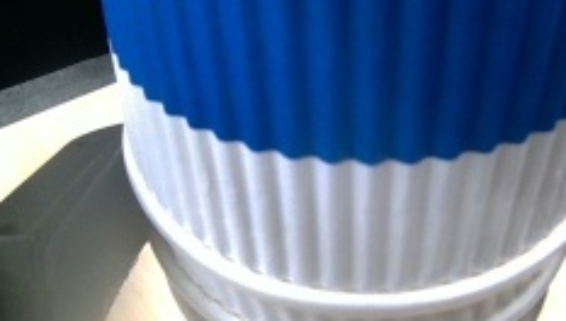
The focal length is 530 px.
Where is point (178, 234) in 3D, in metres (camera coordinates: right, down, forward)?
(-0.013, 0.009, 0.066)

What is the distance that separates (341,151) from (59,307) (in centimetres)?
4.3

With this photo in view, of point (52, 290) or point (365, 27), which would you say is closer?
point (365, 27)

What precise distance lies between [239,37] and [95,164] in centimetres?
4.2

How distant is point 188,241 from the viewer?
65 mm

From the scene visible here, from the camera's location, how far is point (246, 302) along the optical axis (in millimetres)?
65

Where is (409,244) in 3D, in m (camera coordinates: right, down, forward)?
(0.013, 0.009, 0.056)

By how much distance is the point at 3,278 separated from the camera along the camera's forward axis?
0.065m

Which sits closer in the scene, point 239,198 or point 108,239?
point 239,198

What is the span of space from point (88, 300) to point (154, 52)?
0.040 metres

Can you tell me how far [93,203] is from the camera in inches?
2.92

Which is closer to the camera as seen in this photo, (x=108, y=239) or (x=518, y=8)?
(x=518, y=8)

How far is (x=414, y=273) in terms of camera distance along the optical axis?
2.30 inches

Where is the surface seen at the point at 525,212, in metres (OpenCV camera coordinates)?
(0.027, 0.006, 0.057)

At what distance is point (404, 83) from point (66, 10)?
1.082m

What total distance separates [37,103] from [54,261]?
5.053 feet

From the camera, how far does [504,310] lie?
0.067m

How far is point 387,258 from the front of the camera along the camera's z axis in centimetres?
5.7

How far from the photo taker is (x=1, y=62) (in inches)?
40.18

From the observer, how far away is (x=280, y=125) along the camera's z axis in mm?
49
